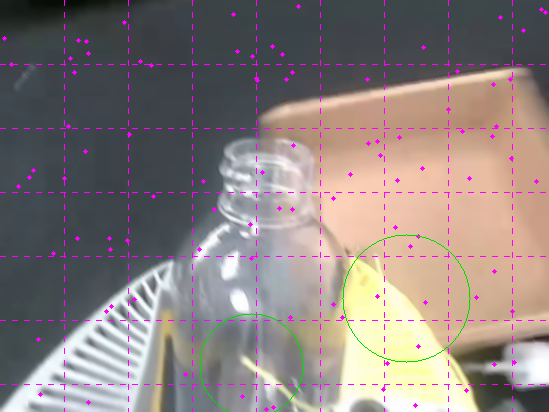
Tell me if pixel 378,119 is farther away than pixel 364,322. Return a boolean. true
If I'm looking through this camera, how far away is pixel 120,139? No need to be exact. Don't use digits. fourteen inches
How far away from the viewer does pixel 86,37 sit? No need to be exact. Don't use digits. sixteen inches
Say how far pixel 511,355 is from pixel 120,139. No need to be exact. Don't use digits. twelve inches
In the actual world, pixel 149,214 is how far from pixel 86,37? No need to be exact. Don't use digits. eight inches
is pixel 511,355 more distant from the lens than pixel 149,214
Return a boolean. false
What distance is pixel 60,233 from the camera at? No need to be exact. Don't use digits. twelve inches
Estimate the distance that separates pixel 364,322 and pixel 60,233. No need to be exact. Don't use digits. eleven inches
